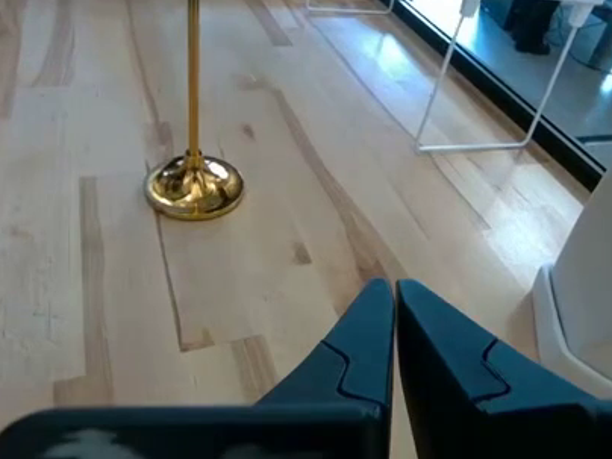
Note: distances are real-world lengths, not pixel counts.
Measured point to point, pixel x=144, y=452 and pixel x=138, y=358 are 23.7 centimeters apart.
The picture puts pixel x=138, y=73 at a depth of 46.6 centimeters.
Pixel x=374, y=58 has a depth from the camera of 56.3 centimeters.
Measured point to point, pixel x=606, y=382 and pixel x=374, y=58 are 43.2 centimeters apart.
Seen from the camera, pixel x=170, y=162 lies at a depth of 35.3 centimeters.
Measured from the camera, the closer of pixel x=606, y=382 and pixel x=144, y=452 is pixel x=144, y=452.
